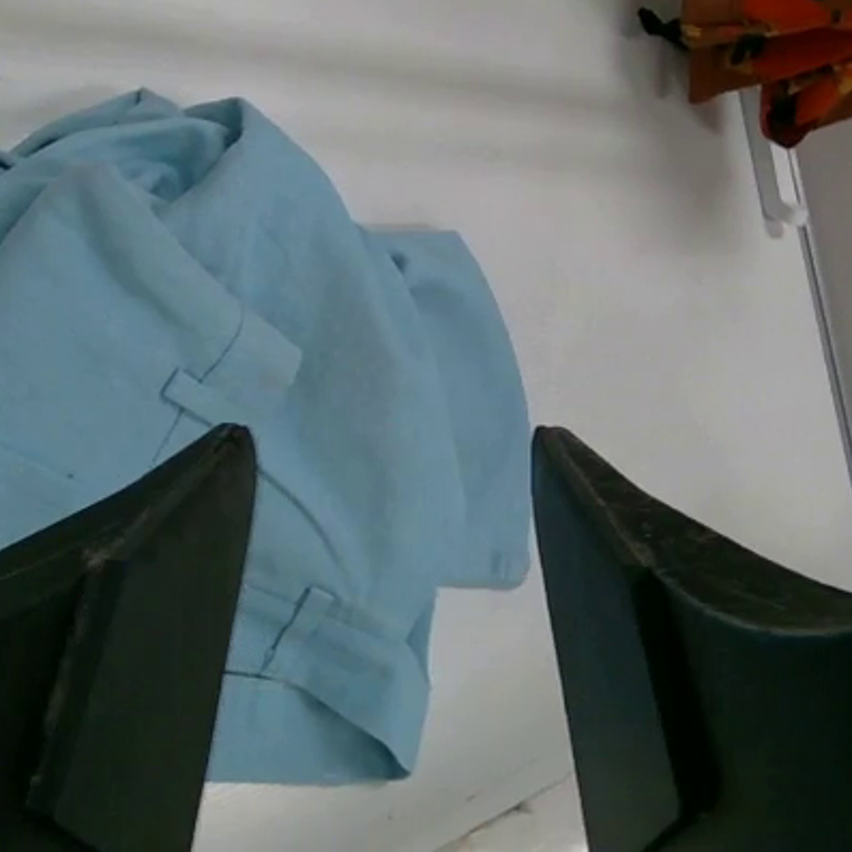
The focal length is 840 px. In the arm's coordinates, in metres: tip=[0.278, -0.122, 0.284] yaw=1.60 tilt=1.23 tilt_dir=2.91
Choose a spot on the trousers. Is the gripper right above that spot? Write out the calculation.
Trousers: at (387, 447)
Spot straight below the gripper: (43, 514)
Error right in the image: about 0.144 m
Error up in the image: about 0.035 m
Image right, in the arm's axes = (cos(yaw), sin(yaw)) = (cos(1.60), sin(1.60)) = (-0.029, 1.000)
Image up, in the arm's axes = (-sin(yaw), cos(yaw)) = (-1.000, -0.029)
Move = error right * image right + error up * image up = 0.144 * (-0.029, 1.000) + 0.035 * (-1.000, -0.029) = (-0.039, 0.143) m
Target = tip + move = (0.278, -0.122) + (-0.039, 0.143) = (0.239, 0.021) m
Distance to move = sqrt((-0.039)^2 + 0.143^2) = 0.148 m
Lined up (within 0.02 m)? 0.148 >= 0.02, so no
